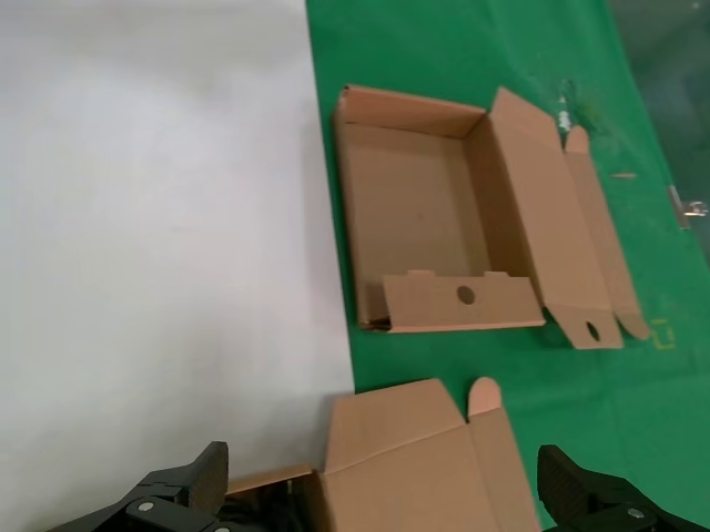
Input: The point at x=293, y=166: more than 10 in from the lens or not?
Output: Yes
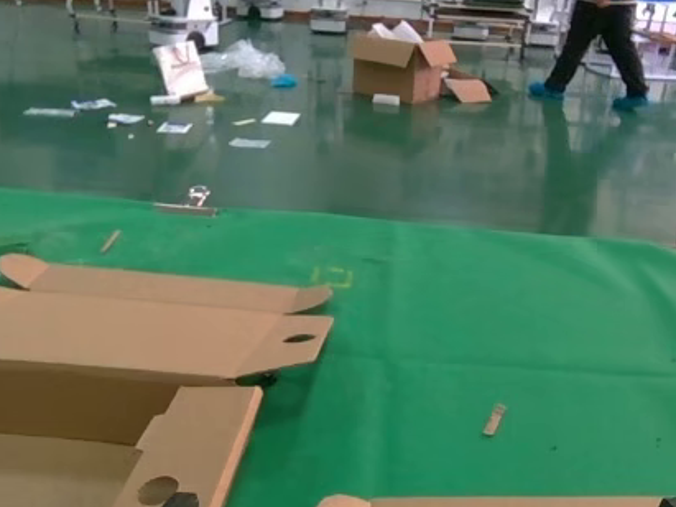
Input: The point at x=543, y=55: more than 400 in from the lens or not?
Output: No
